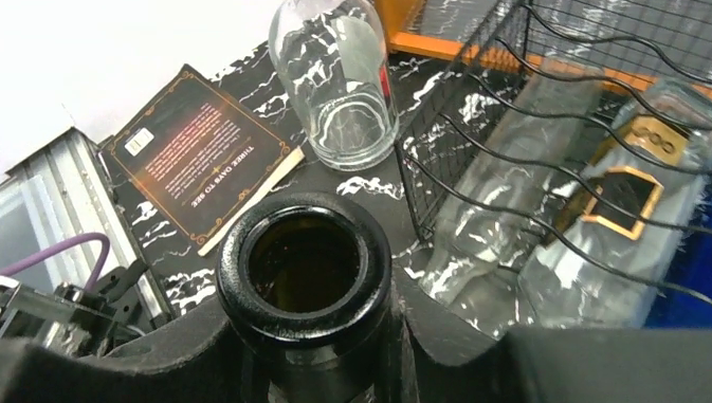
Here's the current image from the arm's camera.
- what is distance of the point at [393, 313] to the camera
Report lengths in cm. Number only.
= 9.9
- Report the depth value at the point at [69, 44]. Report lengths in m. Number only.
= 0.494
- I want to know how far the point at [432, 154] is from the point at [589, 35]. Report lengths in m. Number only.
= 0.215
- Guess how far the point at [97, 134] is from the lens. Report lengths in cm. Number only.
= 56.4
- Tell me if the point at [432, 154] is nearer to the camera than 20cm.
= no
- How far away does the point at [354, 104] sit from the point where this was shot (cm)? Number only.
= 38.6
